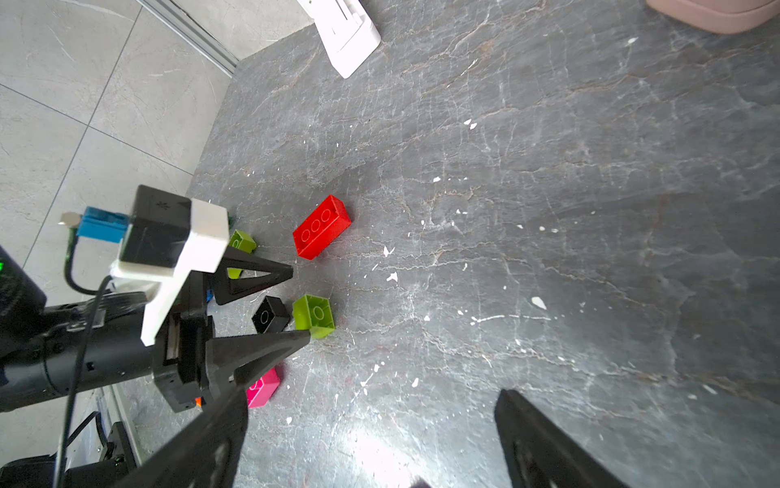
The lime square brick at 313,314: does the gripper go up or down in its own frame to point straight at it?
Down.
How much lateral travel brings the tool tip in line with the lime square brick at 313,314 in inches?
Left: 2.4 in.
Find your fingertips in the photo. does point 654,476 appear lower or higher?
Lower.
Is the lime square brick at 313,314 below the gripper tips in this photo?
No.
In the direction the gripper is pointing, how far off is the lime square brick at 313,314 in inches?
5.5 in.
